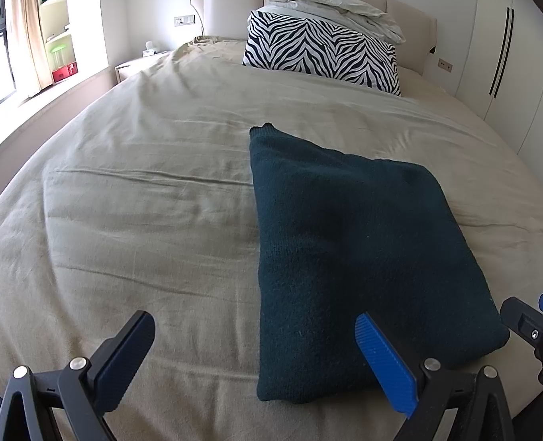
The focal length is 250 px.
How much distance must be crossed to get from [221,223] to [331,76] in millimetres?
792

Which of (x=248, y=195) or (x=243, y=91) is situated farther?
(x=243, y=91)

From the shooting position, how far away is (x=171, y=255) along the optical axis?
0.647ft

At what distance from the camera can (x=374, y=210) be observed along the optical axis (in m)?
0.207

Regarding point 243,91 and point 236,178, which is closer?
point 236,178

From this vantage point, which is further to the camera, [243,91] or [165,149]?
[243,91]

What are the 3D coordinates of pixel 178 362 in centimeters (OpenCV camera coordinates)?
(-6.3, 9.7, 13.8)

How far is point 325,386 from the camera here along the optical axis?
11.3 cm

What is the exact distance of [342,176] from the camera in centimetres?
22.8

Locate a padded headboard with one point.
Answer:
(229, 0)

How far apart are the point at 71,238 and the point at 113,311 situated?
109 millimetres

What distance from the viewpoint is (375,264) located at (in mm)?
172

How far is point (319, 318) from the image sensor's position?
132 mm

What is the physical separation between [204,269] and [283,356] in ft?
0.329

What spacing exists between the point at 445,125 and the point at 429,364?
799 mm

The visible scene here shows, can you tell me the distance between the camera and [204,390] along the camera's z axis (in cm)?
12.7

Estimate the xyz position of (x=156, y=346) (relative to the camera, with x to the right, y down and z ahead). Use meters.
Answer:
(-0.081, 0.089, 0.143)

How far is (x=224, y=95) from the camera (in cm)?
48.3
